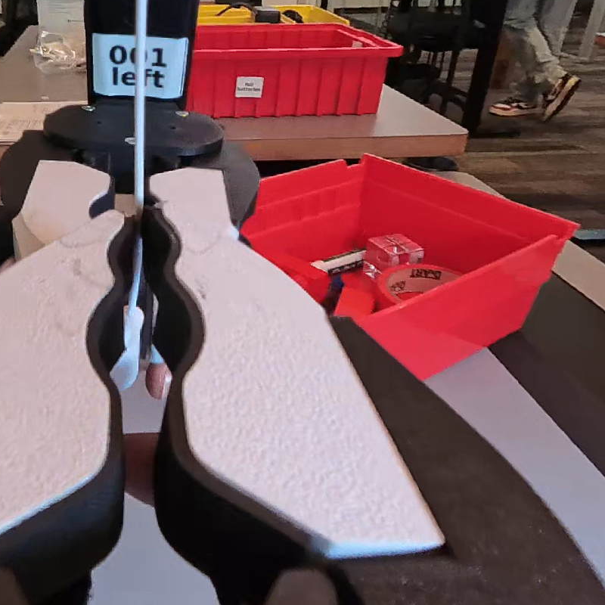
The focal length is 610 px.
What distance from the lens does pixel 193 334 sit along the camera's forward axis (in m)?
0.091

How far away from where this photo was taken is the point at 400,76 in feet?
12.950

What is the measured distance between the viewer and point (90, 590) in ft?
1.042

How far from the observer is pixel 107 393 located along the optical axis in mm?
77

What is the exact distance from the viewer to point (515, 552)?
0.072m

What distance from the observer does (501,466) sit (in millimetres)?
82

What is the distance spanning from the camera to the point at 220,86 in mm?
882
